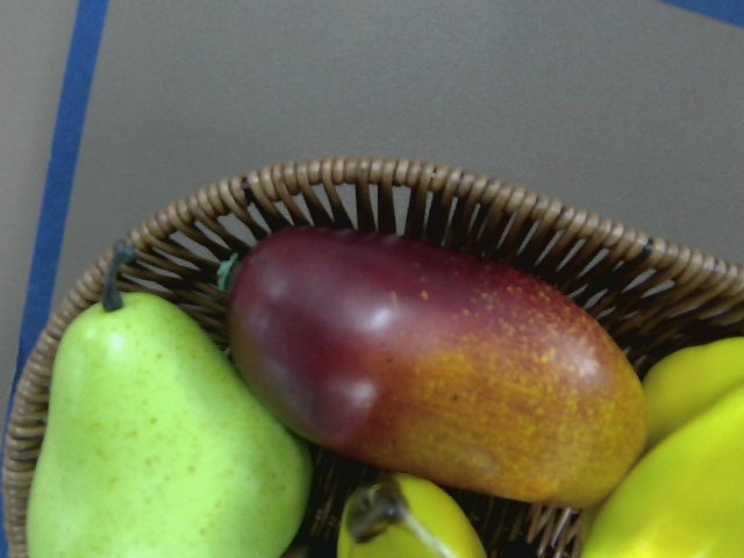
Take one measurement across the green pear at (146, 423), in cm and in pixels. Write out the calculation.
Real span ≈ 5.8 cm
Edges: (48, 423), (279, 423)
Span in the image = 279 − 48 = 231 px
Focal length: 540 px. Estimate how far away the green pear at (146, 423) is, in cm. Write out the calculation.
Distance = focal length × real span ÷ span in the image = 540 × 5.8 ÷ 231 = 13.6 cm
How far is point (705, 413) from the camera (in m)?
0.129
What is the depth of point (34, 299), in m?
0.201
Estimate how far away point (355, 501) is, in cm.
12.8
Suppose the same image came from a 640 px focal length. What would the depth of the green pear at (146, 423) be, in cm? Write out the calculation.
Distance = focal length × real span ÷ span in the image = 640 × 5.8 ÷ 231 = 16.1 cm
